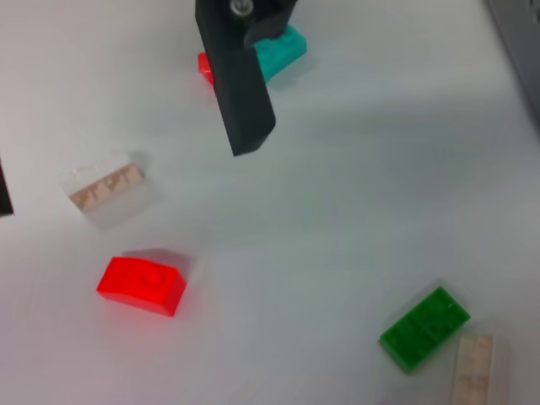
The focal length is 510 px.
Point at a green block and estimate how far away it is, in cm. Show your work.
Pixel: (424, 326)
Endpoints: (392, 357), (455, 300)
Span in the image = √((455 − 392)² + (357 − 300)²) = 85 px
Physical span ≈ 3.3 cm
Depth = focal length × physical span ÷ span in the image = 510 × 3.3 ÷ 85 = 19.8 cm
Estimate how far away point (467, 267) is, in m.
0.213
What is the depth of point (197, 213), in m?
0.231
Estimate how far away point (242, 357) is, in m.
0.201
